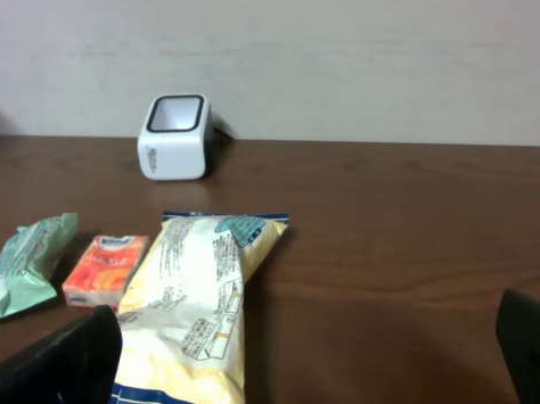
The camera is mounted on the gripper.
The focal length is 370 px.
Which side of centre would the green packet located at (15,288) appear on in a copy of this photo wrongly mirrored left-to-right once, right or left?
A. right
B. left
A.
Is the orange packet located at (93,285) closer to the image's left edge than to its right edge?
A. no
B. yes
B.
